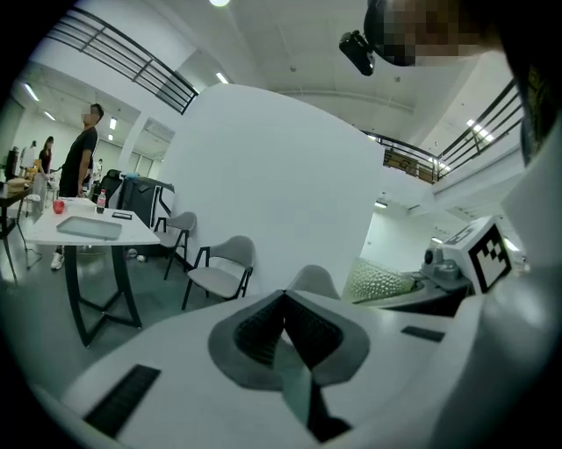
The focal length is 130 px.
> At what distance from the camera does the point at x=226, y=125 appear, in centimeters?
158.9 centimeters
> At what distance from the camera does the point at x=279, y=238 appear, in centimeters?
121.9 centimeters
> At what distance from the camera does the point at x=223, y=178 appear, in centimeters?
149.3 centimeters
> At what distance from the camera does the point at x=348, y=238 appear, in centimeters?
103.8 centimeters
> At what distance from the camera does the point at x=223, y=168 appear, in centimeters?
150.9 centimeters
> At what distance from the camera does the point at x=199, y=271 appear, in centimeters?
101.6 centimeters
